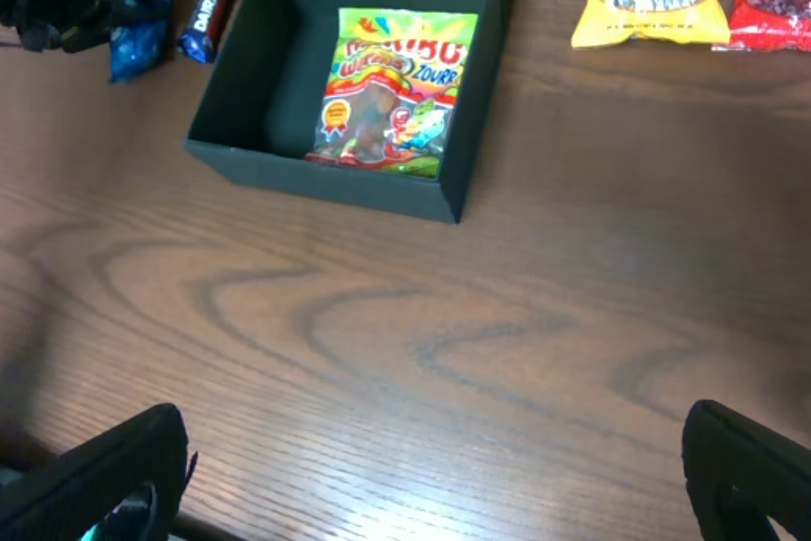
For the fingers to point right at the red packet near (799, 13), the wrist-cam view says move up.
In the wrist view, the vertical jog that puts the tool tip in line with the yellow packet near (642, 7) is 0.084 metres up.
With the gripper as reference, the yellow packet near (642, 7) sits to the right.
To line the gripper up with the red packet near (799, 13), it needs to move 0.264 metres right.
